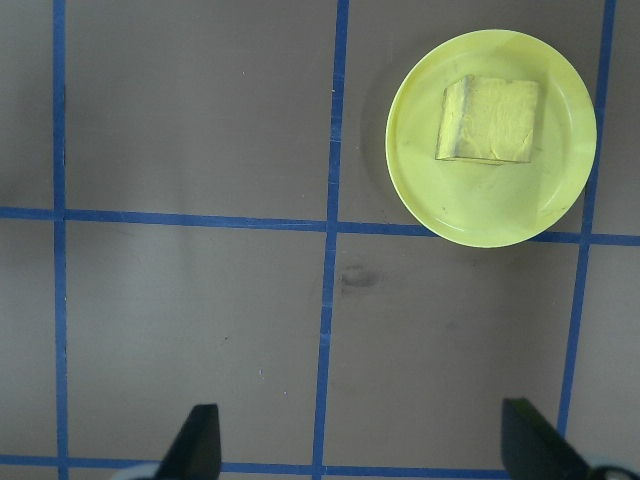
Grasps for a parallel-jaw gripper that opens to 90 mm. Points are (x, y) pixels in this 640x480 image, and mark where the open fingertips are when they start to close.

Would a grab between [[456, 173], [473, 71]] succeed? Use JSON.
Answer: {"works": true}

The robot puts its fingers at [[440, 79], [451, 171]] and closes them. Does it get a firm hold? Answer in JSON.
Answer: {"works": true}

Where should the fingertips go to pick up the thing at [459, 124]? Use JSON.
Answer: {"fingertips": [[471, 70], [488, 175]]}

